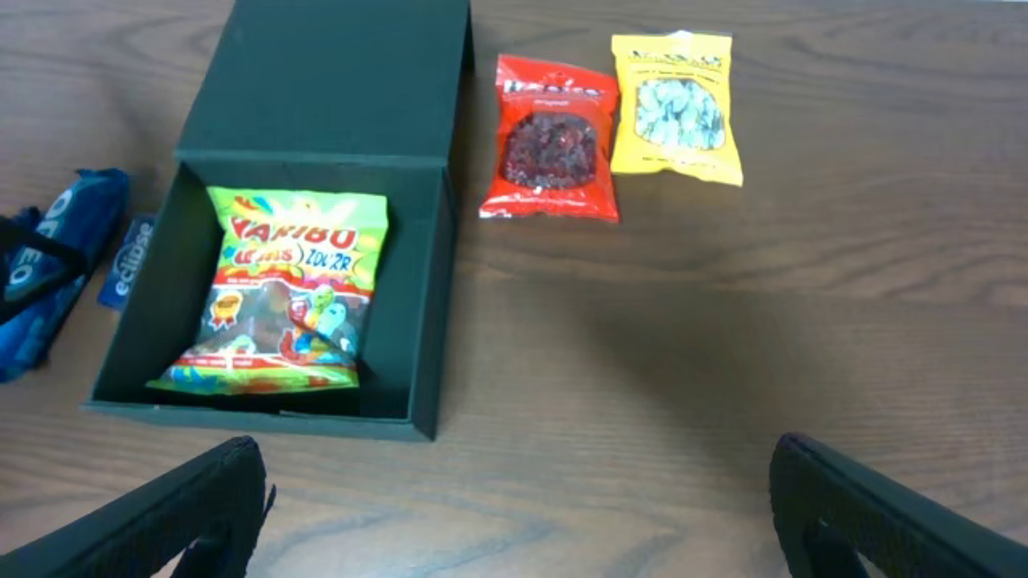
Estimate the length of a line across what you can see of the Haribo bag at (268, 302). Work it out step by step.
True size ≈ 15.5 cm
Edge pixels: (251, 392), (289, 192)
Size in pixels = √((289 - 251)² + (392 - 192)²) = 204 px
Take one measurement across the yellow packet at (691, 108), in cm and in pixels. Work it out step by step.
True size ≈ 9.7 cm
Edge pixels: (622, 108), (730, 108)
Size in pixels = 730 - 622 = 108 px
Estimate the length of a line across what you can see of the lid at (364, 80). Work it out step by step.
True size ≈ 19.9 cm
Edge pixels: (206, 77), (458, 83)
Size in pixels = √((458 - 206)² + (83 - 77)²) = 252 px
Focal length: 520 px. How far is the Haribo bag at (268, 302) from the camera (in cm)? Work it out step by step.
Distance = focal length · true size / size in pixels = 520 · 15.5 / 204 = 39.5 cm
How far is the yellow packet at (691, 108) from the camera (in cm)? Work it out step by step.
Distance = focal length · true size / size in pixels = 520 · 9.7 / 108 = 46.7 cm
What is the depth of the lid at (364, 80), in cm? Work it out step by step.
Distance = focal length · true size / size in pixels = 520 · 19.9 / 252 = 41.1 cm
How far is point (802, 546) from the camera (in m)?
0.08
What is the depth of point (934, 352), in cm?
39.1
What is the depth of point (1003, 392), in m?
0.38
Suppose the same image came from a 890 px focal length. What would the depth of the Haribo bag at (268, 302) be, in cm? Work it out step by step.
Distance = focal length · true size / size in pixels = 890 · 15.5 / 204 = 67.6 cm
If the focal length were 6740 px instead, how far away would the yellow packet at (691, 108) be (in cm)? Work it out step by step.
Distance = focal length · true size / size in pixels = 6740 · 9.7 / 108 = 605.4 cm
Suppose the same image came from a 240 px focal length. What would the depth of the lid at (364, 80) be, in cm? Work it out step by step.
Distance = focal length · true size / size in pixels = 240 · 19.9 / 252 = 19.0 cm
